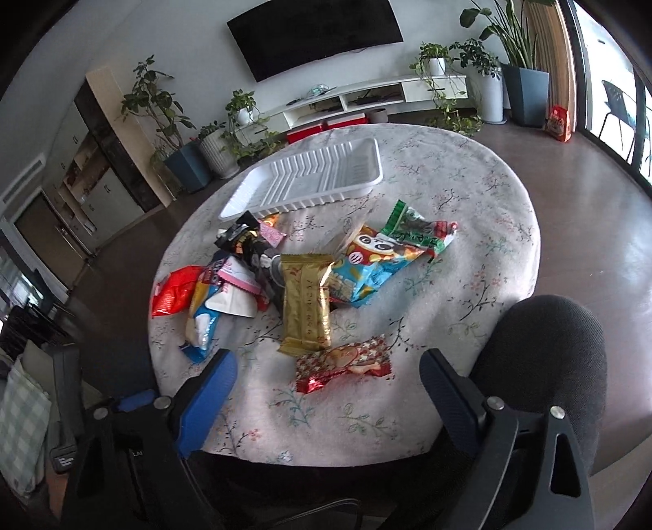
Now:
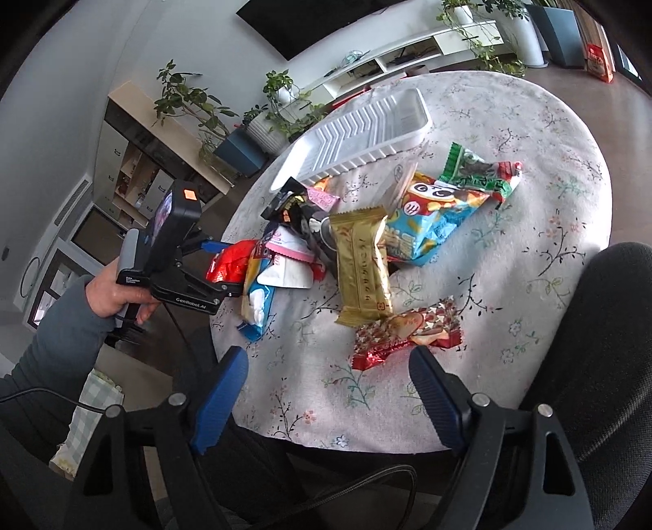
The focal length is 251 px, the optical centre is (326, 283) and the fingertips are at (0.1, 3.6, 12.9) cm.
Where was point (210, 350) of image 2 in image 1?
[147, 367]
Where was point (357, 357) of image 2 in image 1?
[300, 382]
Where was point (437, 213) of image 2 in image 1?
[377, 263]
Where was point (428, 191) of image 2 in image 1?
[371, 243]
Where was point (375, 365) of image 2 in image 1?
[315, 390]
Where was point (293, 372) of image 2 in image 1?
[238, 394]
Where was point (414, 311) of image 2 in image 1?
[350, 345]
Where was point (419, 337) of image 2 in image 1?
[355, 367]
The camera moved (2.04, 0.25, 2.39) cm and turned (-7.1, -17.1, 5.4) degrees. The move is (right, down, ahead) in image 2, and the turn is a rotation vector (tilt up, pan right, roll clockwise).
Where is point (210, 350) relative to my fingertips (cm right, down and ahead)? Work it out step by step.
Same point in image 1: (147, 367)
Lens distortion: too large to triangulate
Estimated depth ≈ 30.7 cm
Right of the camera ≈ -15.9 cm
Down from the camera ≈ 9.2 cm
Offset = (right, down, depth) − fingertips = (-15.9, 9.2, 30.7) − (0.1, 3.6, 12.9) = (-16.0, 5.6, 17.8) cm
Would closing now pinch that exact spot? no
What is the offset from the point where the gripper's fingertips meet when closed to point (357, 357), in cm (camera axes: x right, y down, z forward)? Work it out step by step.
Same point in image 1: (300, 382)
Lens distortion: too large to triangulate
Estimated depth ≈ 16.4 cm
Right of the camera ≈ 2.1 cm
Down from the camera ≈ 5.1 cm
Offset = (right, down, depth) − fingertips = (2.1, 5.1, 16.4) − (0.1, 3.6, 12.9) = (2.0, 1.5, 3.5) cm
Would closing now pinch that exact spot? no
